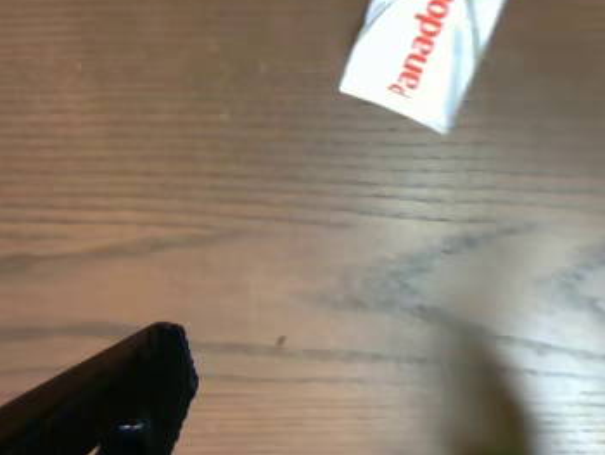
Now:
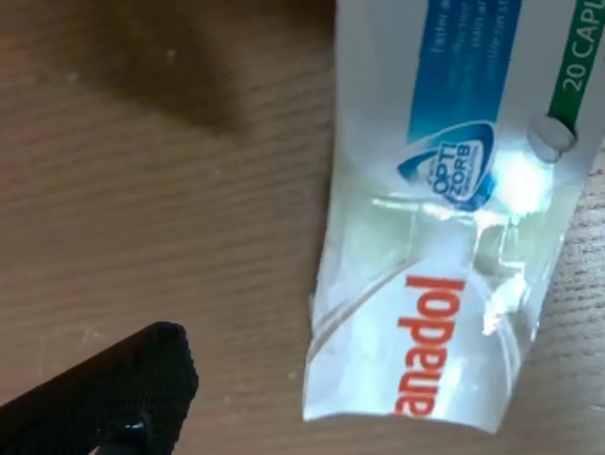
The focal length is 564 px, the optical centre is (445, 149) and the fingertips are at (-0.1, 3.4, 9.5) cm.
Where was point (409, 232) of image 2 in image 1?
out of view
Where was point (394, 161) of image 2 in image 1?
out of view
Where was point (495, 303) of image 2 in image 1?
[466, 17]
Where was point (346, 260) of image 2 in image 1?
out of view
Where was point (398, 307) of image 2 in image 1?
[417, 5]
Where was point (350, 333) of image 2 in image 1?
[388, 17]
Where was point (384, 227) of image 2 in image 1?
out of view
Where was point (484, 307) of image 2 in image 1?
[461, 17]
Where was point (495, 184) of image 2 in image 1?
out of view
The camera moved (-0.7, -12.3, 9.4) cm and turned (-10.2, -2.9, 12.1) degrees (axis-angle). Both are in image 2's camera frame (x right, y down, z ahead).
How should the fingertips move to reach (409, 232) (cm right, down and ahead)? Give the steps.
In image 1: out of view, so can't triangulate
Estimated depth ~ 10.4 cm
Right of the camera = (x - centre x) * depth / focal length = (409 - 445) * 10.4 / 564 = -0.7 cm
Down from the camera = (y - centre y) * depth / focal length = (232 - 149) * 10.4 / 564 = 1.5 cm
From the fingertips = (right, down, depth) - fingertips = (-0.7, 1.5, 10.4) - (-0.1, 3.4, 9.5) = (-0.6, -1.9, 0.9) cm
Would closing now pinch that exact spot? no
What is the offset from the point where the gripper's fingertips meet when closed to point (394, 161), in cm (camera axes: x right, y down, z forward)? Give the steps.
In image 1: out of view, so can't triangulate
Estimated depth ~ 9.8 cm
Right of the camera = (x - centre x) * depth / focal length = (394 - 445) * 9.8 / 564 = -0.9 cm
Down from the camera = (y - centre y) * depth / focal length = (161 - 149) * 9.8 / 564 = 0.2 cm
From the fingertips = (right, down, depth) - fingertips = (-0.9, 0.2, 9.8) - (-0.1, 3.4, 9.5) = (-0.8, -3.2, 0.3) cm
Would closing now pinch that exact spot? no
